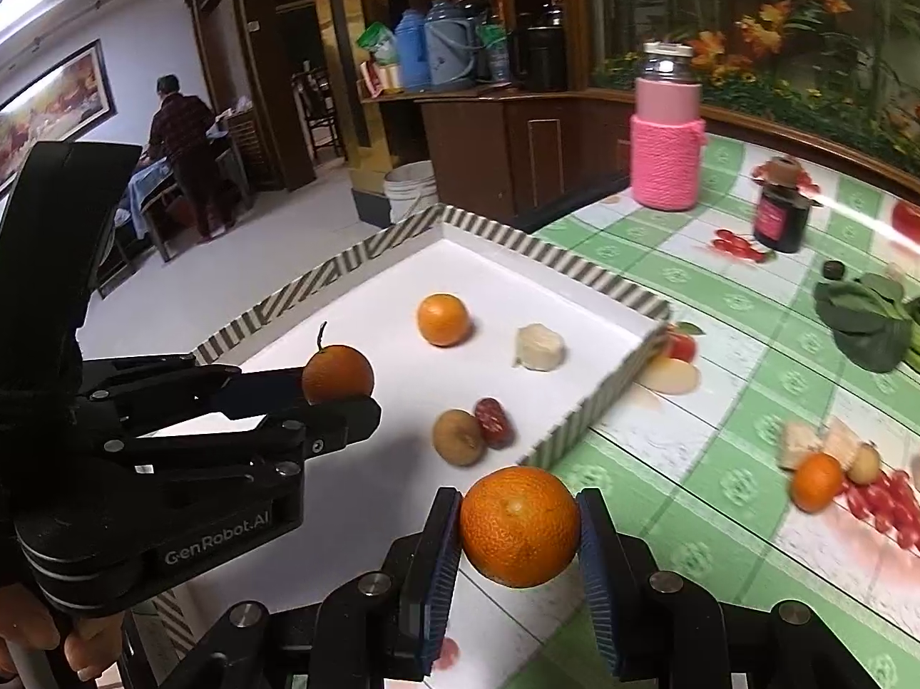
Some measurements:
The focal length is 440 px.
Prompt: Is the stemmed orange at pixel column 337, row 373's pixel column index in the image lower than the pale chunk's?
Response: yes

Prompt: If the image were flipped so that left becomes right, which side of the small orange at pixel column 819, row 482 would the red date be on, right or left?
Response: right

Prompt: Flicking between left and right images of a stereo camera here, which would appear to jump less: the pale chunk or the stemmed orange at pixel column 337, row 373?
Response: the pale chunk

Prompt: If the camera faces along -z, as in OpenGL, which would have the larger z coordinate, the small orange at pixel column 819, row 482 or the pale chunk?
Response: the small orange

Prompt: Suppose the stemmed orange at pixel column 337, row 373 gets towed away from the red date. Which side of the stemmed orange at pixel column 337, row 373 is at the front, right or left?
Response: left

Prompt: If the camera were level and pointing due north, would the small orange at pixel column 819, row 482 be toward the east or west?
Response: east

